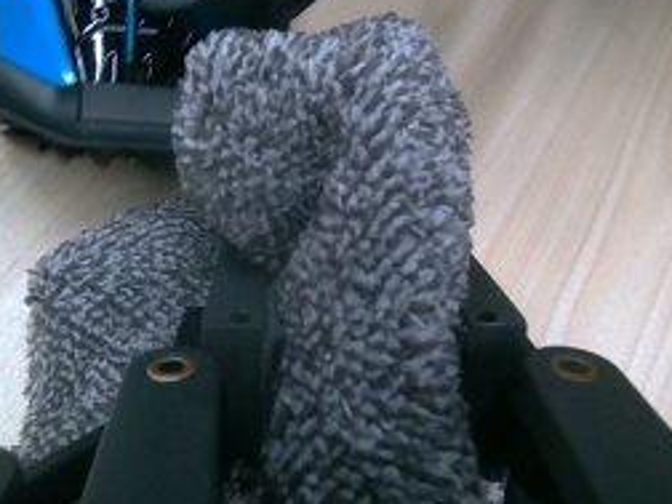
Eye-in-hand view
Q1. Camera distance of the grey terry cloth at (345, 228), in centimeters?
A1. Around 7.1 cm.

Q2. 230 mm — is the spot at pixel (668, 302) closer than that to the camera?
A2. yep

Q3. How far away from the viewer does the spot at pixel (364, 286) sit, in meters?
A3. 0.069 m from the camera.

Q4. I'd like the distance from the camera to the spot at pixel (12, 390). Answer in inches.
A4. The spot at pixel (12, 390) sits about 4.2 in away.

